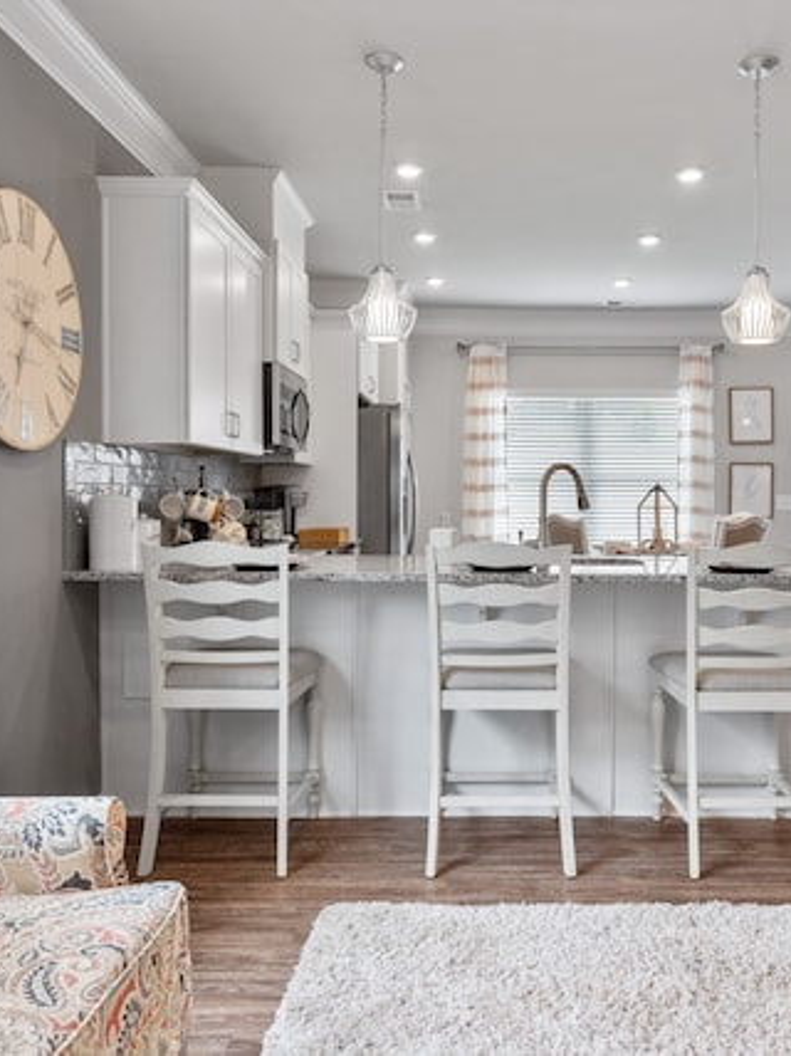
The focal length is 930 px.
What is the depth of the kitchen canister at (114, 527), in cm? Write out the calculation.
Opposite edges: (114, 492), (114, 573)
True size ≈ 28.3 cm
Size in the image = 573 - 492 = 81 px
Distance = focal length × true size / size in the image = 930 × 28.3 / 81 = 324.9 cm
